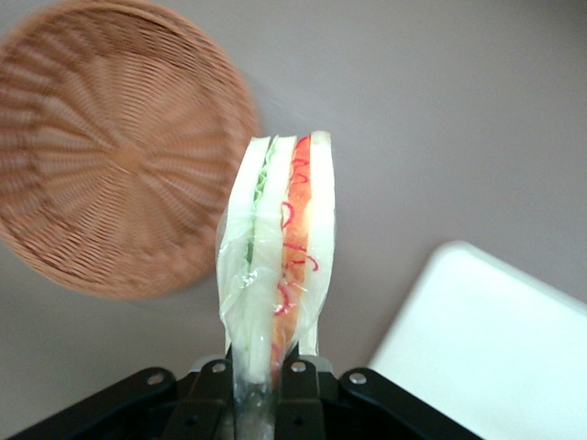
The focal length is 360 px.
Given 200 millimeters, is the sandwich nearer the camera than that? -> Yep
depth of the tray @ (495, 348) -> 430 millimeters
At which pixel can you see the basket, and how far away, in millimeters? -> (110, 147), 386 millimeters
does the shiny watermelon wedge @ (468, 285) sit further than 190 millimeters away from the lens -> This image doesn't seem to have a shiny watermelon wedge in it.
